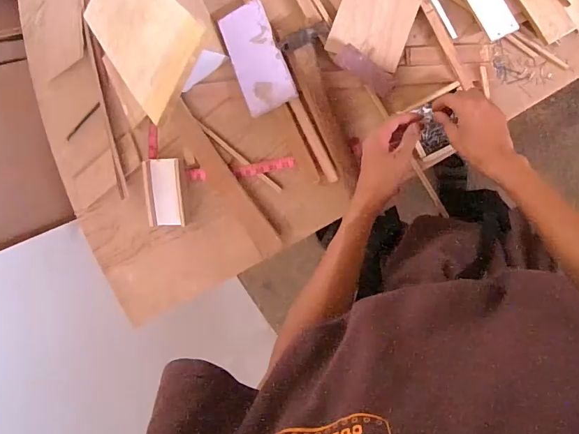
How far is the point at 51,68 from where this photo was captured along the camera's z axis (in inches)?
36.00

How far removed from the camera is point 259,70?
27.66 inches

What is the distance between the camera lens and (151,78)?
2.143ft

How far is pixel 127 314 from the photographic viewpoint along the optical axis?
1.009m

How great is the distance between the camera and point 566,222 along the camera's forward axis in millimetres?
430

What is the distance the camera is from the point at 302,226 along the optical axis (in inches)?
29.74

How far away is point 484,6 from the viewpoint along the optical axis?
55.5 centimetres

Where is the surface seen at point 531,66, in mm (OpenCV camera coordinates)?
(386, -238, 579)

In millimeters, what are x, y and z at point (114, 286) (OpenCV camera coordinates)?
(-437, 184, 994)

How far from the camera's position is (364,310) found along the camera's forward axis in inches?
16.09

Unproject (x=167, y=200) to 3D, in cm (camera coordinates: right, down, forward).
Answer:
(-24.2, -2.4, 82.6)

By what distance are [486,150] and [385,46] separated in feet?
0.837

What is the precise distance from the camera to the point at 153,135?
33.14 inches
